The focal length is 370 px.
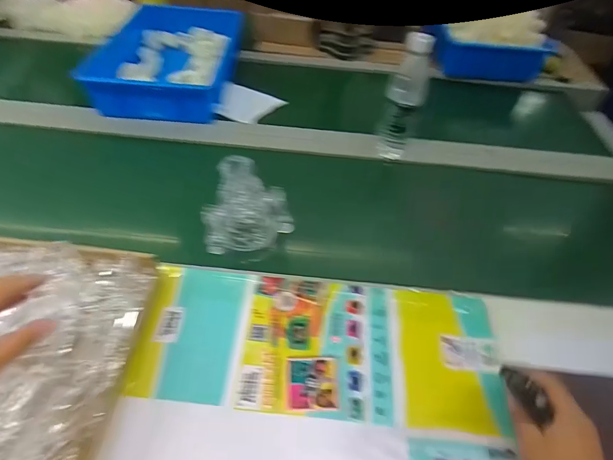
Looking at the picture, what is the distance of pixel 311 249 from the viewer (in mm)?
982

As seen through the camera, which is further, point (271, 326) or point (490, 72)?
point (490, 72)

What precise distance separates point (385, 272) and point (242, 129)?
52.5cm

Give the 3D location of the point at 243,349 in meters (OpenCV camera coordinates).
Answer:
(-0.080, 0.152, 0.472)

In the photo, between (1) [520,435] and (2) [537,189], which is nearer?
(1) [520,435]

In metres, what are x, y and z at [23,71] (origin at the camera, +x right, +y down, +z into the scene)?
(-0.907, -0.508, 1.189)

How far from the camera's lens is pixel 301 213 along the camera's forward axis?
1.011 meters

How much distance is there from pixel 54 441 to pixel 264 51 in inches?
39.71

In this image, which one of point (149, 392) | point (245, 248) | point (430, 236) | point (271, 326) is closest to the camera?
point (149, 392)

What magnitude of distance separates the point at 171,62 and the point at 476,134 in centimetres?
92.7

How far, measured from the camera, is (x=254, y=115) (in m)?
0.860

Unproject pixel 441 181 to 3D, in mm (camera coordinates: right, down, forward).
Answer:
(296, -106, 817)

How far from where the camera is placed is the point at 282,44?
1.056 meters

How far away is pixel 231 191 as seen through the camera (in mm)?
597

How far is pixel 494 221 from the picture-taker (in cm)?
79.6

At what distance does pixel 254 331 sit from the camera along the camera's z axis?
0.486 m

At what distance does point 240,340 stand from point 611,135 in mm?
1038

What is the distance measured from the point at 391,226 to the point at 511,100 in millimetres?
589

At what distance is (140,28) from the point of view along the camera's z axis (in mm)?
963

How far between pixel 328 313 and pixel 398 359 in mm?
106

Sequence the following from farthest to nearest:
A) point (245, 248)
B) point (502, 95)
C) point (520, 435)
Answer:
point (502, 95), point (245, 248), point (520, 435)

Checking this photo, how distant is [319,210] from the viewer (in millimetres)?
996

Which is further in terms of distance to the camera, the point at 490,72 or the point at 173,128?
the point at 490,72
